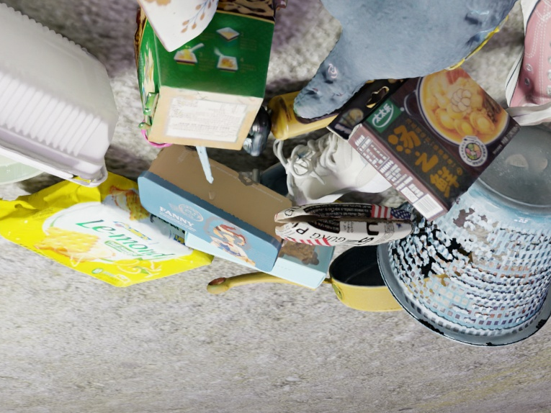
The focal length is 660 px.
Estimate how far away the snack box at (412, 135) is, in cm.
58.3
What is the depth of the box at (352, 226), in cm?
68.9
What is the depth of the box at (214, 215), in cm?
72.4
